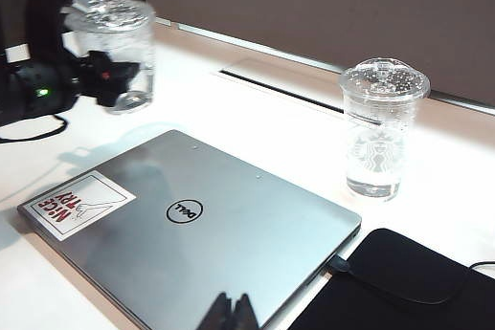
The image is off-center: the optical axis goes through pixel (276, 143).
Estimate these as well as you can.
Operator: How is the cup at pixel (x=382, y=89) positioned relative to the gripper's fingertips? Answer with x, y, z in cm, where the camera axes are x right, y down, z forward.
Robot: (12.0, -9.3, 36.1)
Operator: What are the components, in cm, of the vector that starts at the fingertips and ends at the laptop? Use camera axes x right, y down, z forward.
Robot: (-10.0, 5.1, 38.0)
